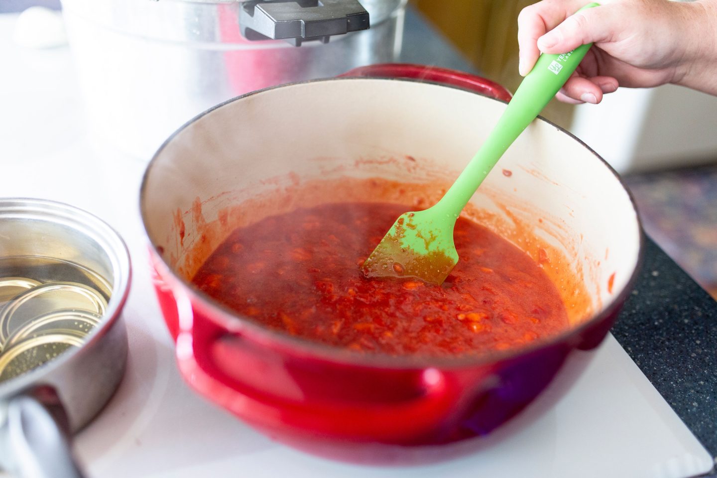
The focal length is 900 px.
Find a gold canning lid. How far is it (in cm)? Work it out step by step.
Pixel: (57, 325)
Edge pixels: (7, 339), (101, 316)
Apparent span = sqrt((101 - 7)^2 + (339 - 316)^2) = 97 px
True span: about 6.4 cm
Depth = focal length * true span / apparent span = 900 * 6.4 / 97 = 59.4 cm
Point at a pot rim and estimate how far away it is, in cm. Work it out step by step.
Pixel: (379, 356)
Edge pixels: (150, 241), (623, 302)
Apparent span = sqrt((623 - 150)^2 + (302 - 241)^2) = 477 px
True span: about 24.1 cm
Depth = focal length * true span / apparent span = 900 * 24.1 / 477 = 45.5 cm
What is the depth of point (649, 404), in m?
0.60
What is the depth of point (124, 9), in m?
0.67
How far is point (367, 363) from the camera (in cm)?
44.8
